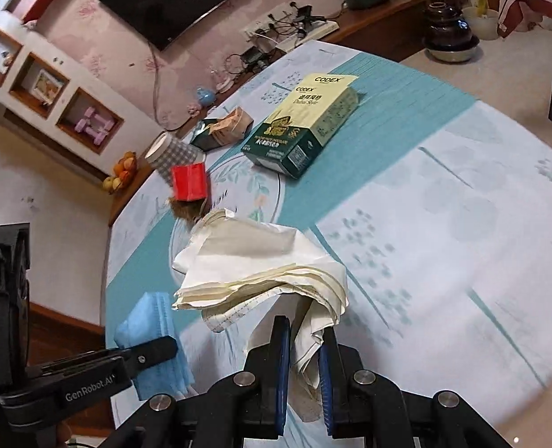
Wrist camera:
How much distance separates the camera from pixel 422,426? (Unit: centimeters) 5.1cm
How much distance separates the camera from pixel 173,208? (Unit: centimeters) 35.2cm
How much distance separates the camera from pixel 72,174? (Unit: centimeters) 249.1cm
How much distance separates the camera from pixel 508,288? (Unit: centimeters) 12.5cm
How much distance separates the camera from pixel 474,304? (Unit: centimeters) 13.5cm
How much distance separates the camera from pixel 168,152? (Unit: centimeters) 37.2cm
